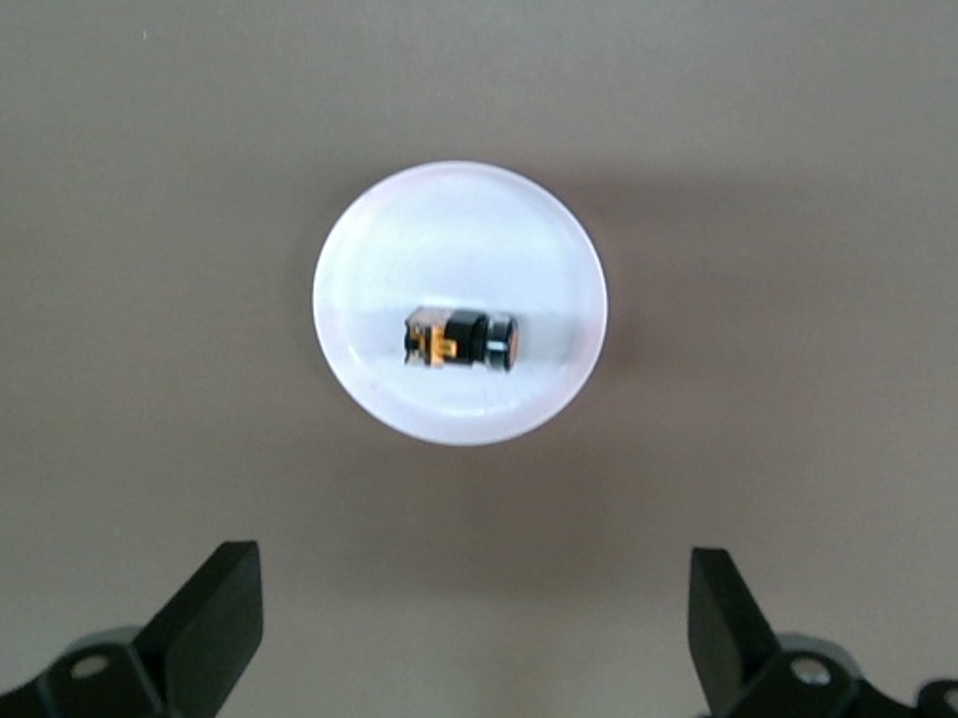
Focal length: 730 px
(1) Find the left/right offset of the orange switch at [458, 337] relative to the tips of the gripper. (Unit: cm) No need to be exact.
Solution: 3 left
(2) what's the forward distance to the orange switch at [458, 337] from the fingertips along the gripper's pointing direction
(Unit: cm) No need to be exact. Just the number.
Solution: 28
